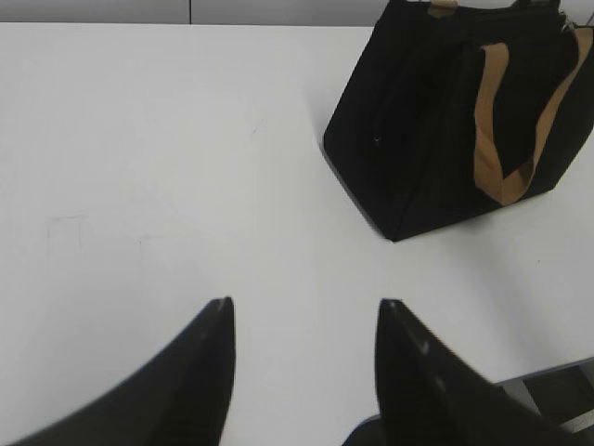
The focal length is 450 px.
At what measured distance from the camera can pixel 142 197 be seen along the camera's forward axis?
0.407 meters

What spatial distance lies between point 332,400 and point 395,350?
23.8 centimetres

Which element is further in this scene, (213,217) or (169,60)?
(169,60)

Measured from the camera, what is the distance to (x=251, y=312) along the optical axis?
350 mm

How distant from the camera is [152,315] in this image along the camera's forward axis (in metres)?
0.337

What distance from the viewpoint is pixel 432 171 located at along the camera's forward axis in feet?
1.168

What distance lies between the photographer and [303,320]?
353 millimetres

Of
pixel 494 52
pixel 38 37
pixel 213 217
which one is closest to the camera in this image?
pixel 494 52

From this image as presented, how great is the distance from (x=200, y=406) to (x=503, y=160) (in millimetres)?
361

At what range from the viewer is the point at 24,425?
279mm

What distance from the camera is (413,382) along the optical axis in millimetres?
88

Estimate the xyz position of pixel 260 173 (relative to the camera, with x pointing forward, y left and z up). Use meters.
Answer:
(0.450, 0.039, 0.036)

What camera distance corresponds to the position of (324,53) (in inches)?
24.25

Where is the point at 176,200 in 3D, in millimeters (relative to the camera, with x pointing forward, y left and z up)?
(411, 111, 9)

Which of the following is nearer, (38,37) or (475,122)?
(475,122)

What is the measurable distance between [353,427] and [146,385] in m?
0.265

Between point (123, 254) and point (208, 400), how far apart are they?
30.3cm

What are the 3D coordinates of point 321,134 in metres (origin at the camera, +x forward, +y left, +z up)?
(0.503, -0.024, 0.084)

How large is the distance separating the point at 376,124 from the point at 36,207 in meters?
0.292

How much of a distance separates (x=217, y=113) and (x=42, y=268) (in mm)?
237

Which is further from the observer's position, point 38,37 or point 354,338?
point 38,37

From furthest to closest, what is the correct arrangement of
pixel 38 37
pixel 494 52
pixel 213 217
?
1. pixel 38 37
2. pixel 213 217
3. pixel 494 52

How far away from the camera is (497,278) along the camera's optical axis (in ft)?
1.339
